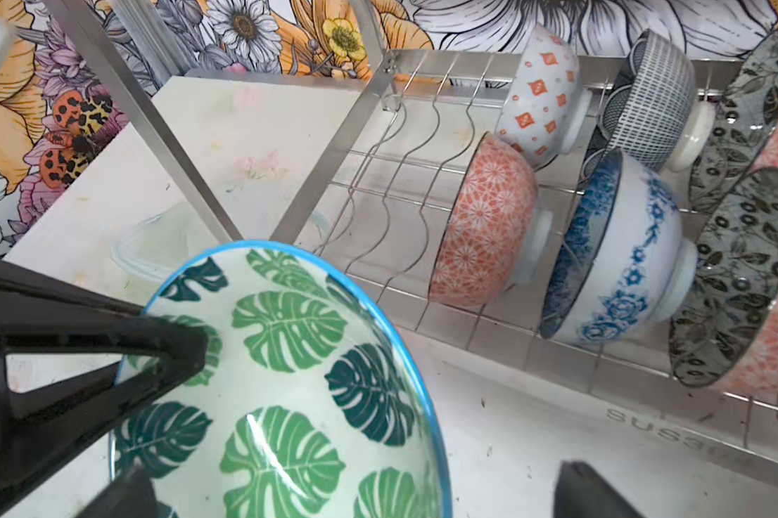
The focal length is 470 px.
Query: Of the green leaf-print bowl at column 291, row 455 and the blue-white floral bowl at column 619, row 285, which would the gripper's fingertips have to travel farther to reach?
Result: the blue-white floral bowl
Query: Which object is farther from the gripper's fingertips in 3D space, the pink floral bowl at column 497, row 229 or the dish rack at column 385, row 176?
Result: the dish rack
